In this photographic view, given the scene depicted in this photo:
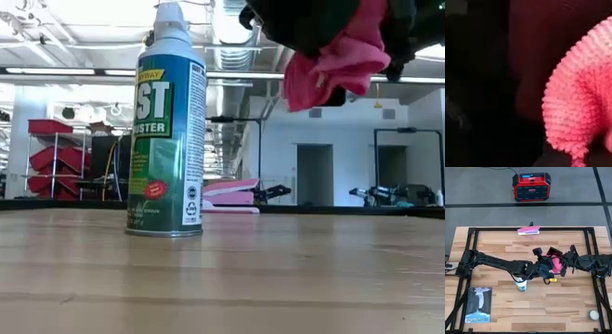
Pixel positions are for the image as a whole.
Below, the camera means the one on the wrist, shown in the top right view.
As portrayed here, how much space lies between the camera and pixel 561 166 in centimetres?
7.9

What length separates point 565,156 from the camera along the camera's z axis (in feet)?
0.28

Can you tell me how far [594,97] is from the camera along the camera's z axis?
0.09 m

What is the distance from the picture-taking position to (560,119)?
90 millimetres
